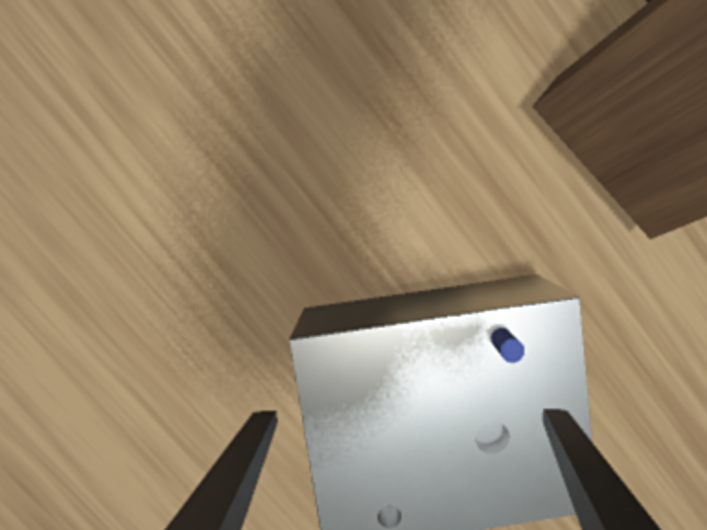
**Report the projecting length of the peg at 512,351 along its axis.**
1.6 centimeters.

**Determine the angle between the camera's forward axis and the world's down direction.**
9°.

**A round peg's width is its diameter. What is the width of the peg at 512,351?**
0.9 centimeters.

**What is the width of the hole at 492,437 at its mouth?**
1.4 centimeters.

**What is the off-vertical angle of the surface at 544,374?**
90°.

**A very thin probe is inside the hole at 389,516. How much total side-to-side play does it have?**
1.0 centimeters.

